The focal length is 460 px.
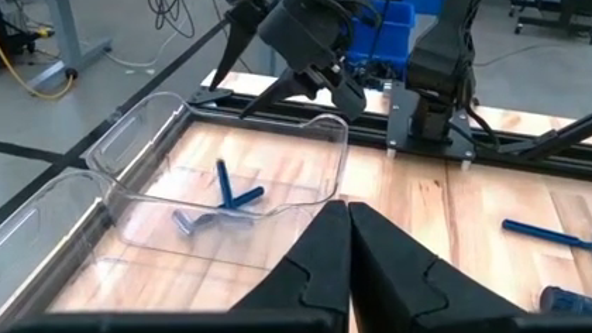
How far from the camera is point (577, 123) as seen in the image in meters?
0.60

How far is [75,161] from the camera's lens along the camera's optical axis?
198.3cm

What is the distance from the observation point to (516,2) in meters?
3.73

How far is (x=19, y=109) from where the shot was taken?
2.29 m

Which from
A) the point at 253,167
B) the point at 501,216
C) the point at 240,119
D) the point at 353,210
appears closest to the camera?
the point at 353,210

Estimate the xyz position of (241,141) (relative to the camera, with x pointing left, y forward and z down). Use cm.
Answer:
(8.0, 67.7, -3.7)

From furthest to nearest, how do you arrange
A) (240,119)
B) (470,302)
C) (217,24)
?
(217,24)
(240,119)
(470,302)

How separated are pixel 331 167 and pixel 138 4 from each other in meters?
3.46

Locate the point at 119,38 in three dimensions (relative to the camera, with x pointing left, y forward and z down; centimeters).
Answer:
(118.5, 304.3, -85.8)

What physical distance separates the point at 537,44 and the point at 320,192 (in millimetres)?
3440

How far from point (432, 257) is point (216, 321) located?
1.99 inches

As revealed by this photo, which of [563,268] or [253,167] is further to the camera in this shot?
[253,167]

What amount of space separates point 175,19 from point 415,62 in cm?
299.0

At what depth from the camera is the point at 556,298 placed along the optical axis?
1.447ft

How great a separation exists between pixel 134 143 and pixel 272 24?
0.917 feet

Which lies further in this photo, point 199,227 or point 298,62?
point 199,227

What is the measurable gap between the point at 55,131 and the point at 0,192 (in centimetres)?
43.6

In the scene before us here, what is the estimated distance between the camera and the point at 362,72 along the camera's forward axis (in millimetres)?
2496

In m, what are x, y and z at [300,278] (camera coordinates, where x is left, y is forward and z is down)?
(-0.001, 0.069, 0.017)

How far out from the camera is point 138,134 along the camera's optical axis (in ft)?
1.84

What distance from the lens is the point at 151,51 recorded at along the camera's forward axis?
2929 millimetres

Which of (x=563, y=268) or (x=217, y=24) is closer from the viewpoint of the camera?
(x=563, y=268)

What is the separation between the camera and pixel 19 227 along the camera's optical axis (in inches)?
15.48
